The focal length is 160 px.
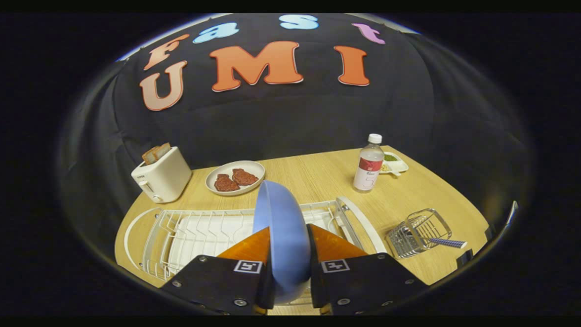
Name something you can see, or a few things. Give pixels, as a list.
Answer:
- spoon (442, 242)
- wire basket (418, 232)
- blue plate (283, 233)
- white dish rack (199, 233)

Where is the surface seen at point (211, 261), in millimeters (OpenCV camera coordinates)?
(-43, 61, 65)

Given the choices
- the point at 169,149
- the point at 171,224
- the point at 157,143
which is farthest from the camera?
the point at 157,143

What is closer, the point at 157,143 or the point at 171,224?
the point at 171,224

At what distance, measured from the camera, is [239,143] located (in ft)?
2.031

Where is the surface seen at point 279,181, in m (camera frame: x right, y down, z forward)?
(-0.034, 0.061, 0.485)

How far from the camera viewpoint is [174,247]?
0.816ft

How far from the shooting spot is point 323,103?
0.574 metres

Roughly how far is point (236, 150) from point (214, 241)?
0.440m

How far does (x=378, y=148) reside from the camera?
12.71 inches

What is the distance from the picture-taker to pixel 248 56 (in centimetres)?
44.3

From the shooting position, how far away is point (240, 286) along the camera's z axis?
0.048m

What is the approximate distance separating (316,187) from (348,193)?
0.300 ft

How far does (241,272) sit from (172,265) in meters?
0.322

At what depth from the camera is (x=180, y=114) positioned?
518mm

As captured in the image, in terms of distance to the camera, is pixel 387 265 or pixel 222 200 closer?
pixel 387 265

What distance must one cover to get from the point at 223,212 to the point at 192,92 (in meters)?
0.527

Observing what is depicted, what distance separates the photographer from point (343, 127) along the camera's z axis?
63.1 centimetres
